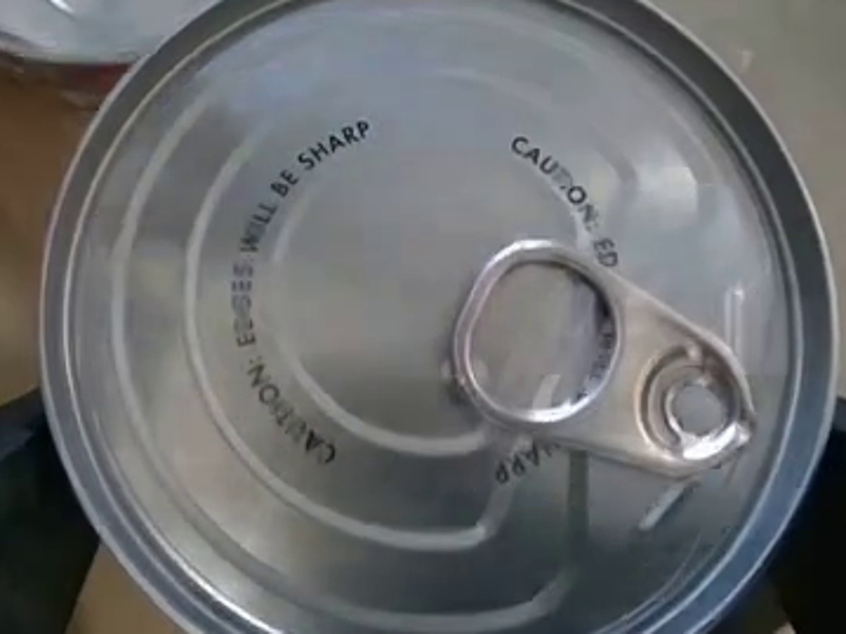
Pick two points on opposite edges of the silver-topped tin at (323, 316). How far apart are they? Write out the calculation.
Actual span ≈ 8.3 cm
Endpoints: (43, 316), (833, 316)
Span in pixels = 833 - 43 = 790 px
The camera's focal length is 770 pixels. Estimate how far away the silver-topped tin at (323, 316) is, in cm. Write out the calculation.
Depth = focal length · actual span / span in pixels = 770 · 8.3 / 790 = 8.1 cm
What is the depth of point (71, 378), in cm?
7.9
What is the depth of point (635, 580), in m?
0.08
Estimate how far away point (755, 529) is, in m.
0.08
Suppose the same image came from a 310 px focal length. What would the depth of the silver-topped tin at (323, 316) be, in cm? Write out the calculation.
Depth = focal length · actual span / span in pixels = 310 · 8.3 / 790 = 3.3 cm
